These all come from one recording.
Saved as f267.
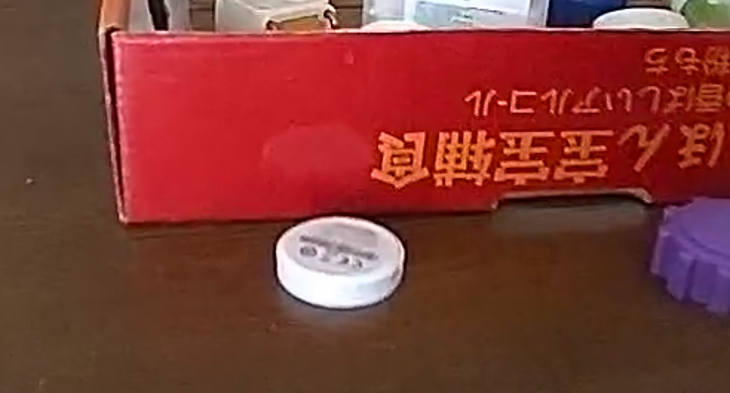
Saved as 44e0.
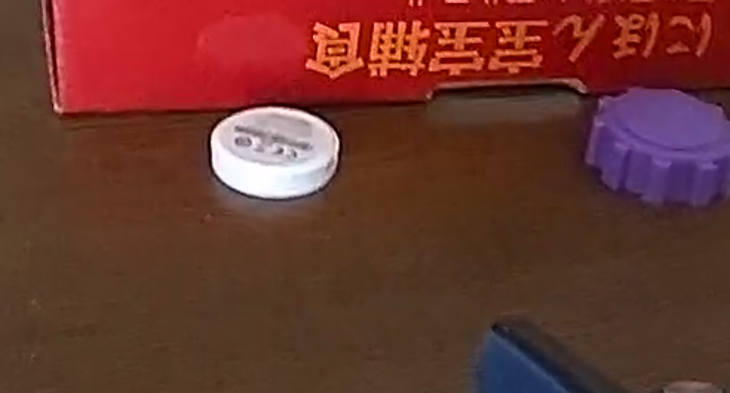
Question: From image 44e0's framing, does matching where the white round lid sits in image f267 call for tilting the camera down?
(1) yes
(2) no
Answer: 2

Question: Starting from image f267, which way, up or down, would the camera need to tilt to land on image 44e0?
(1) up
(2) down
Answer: 2

